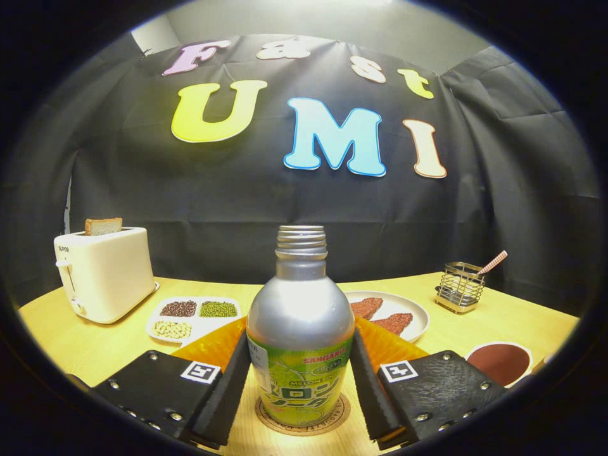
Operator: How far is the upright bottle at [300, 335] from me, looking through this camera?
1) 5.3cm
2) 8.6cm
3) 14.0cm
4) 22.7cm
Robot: 2) 8.6cm
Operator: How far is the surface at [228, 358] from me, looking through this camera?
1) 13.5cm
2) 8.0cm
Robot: 2) 8.0cm
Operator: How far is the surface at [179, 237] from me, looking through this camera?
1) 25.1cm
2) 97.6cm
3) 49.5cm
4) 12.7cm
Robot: 3) 49.5cm
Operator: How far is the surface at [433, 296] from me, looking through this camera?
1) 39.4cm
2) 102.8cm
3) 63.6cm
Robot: 1) 39.4cm
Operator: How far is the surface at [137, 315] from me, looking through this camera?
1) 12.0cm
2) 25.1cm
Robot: 2) 25.1cm
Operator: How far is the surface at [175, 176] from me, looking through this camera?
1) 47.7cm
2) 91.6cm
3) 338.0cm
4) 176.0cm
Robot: 1) 47.7cm
